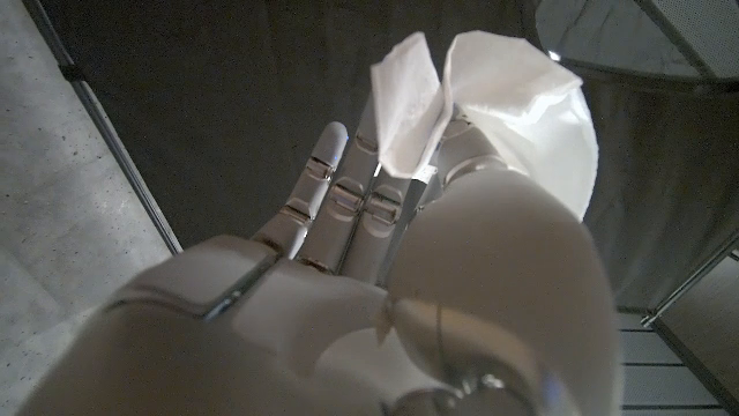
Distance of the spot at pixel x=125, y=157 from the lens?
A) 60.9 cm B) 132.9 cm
A
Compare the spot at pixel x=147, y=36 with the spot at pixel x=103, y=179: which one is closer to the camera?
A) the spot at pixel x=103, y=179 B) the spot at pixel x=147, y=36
B
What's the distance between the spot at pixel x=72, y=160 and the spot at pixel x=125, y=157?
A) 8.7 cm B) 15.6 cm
A
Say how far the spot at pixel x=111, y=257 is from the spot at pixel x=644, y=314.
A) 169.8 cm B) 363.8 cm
A
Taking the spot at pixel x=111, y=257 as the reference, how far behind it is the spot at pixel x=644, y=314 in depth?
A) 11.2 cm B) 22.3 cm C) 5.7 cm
B
